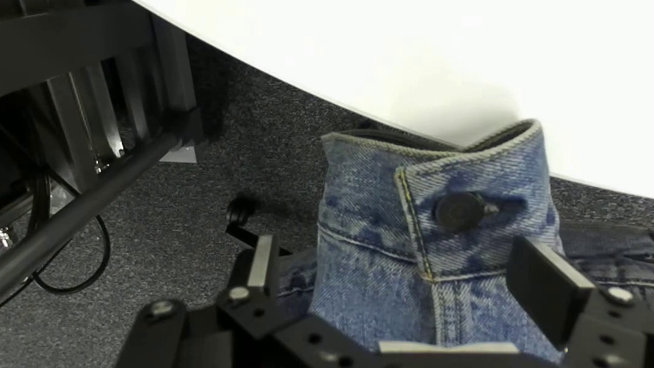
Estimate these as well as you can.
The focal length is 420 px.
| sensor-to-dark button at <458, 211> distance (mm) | 165 |
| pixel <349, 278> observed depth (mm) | 206 |
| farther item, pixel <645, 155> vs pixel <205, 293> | pixel <205, 293> |
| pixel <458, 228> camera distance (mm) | 167 |
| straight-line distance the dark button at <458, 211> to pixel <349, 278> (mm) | 67 |
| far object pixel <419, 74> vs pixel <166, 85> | pixel <166, 85> |
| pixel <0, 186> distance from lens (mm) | 643 |
